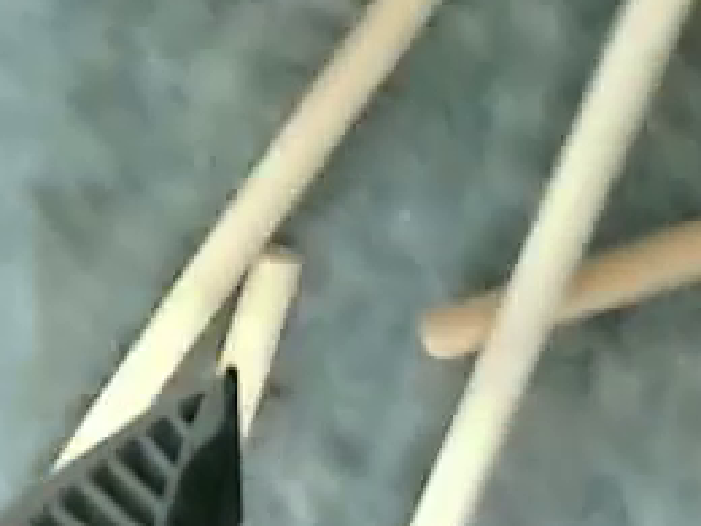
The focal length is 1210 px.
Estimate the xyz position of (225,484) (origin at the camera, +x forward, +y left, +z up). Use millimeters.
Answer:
(121, 12, -22)

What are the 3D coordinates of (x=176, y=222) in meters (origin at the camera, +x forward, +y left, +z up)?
(0.145, 0.021, 0.005)

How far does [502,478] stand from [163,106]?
6.1cm

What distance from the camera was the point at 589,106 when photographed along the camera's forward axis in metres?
0.132

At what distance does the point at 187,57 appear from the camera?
14.0 centimetres

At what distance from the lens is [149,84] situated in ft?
0.462

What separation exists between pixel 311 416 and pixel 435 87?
4.3 cm

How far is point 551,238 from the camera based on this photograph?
0.136 m

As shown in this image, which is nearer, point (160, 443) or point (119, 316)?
point (160, 443)

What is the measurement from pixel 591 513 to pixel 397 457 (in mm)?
25

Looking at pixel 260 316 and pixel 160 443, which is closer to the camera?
pixel 160 443

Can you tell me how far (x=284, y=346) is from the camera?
0.148m

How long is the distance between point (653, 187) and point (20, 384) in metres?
0.081

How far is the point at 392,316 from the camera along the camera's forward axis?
0.146 m

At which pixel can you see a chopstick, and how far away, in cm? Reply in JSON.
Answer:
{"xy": [570, 225], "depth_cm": 13.5}

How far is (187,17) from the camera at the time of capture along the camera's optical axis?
0.138 meters

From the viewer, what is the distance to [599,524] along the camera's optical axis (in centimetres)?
15.0
